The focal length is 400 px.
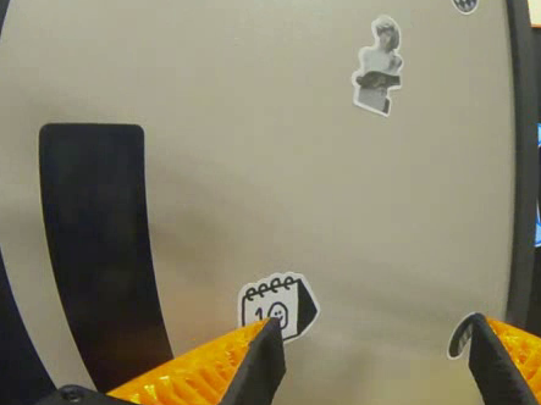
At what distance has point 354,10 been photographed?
18.3cm

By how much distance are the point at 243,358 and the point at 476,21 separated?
30.2 cm

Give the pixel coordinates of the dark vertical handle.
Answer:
(97, 253)

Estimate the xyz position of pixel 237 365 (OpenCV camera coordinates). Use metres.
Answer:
(-0.014, 0.062, 0.123)

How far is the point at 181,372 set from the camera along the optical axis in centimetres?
11.5

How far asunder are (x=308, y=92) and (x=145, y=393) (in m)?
0.155

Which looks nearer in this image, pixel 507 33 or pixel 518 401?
pixel 518 401

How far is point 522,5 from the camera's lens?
25.8 centimetres

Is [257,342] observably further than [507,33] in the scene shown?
No

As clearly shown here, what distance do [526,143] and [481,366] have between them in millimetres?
248

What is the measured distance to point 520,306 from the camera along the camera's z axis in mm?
291

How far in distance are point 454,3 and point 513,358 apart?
10.48 inches

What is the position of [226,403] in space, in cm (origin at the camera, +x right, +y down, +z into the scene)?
(-1.6, 6.4, 9.8)

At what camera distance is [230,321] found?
167 mm

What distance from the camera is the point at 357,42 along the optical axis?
18.7 centimetres

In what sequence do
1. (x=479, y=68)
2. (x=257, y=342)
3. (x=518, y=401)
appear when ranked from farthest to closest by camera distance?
(x=479, y=68)
(x=257, y=342)
(x=518, y=401)

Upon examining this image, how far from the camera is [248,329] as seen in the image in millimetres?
150

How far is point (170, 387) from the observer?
0.106m
